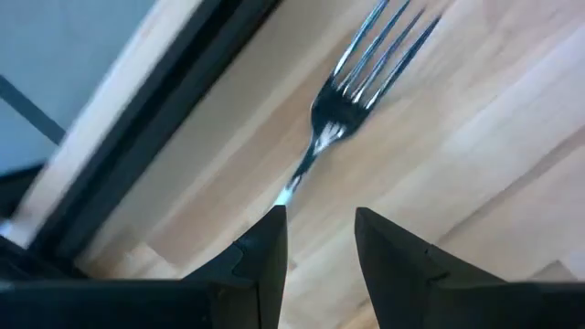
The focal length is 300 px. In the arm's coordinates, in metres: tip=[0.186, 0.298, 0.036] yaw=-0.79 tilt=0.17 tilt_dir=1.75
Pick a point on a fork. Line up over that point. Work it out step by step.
Fork: pixel (344, 103)
Where the gripper would land: (327, 184)
Error right in the picture ≈ 0.008 m
Error up in the picture ≈ 0.040 m
Picture right, in the arm's axes = (cos(yaw), sin(yaw)) = (cos(-0.79), sin(-0.79)) = (0.704, -0.710)
Picture up, in the arm's axes = (-sin(yaw), cos(yaw)) = (0.710, 0.704)
Move = error right × picture right + error up × picture up = 0.008 × (0.704, -0.710) + 0.040 × (0.710, 0.704) = (0.034, 0.022) m
Target = tip + move = (0.186, 0.298) + (0.034, 0.022) = (0.220, 0.320) m
Distance to move = √(0.034² + 0.022²) = 0.040 m
Lined up already (within 0.02 m)? 0.040 ≥ 0.02, so no
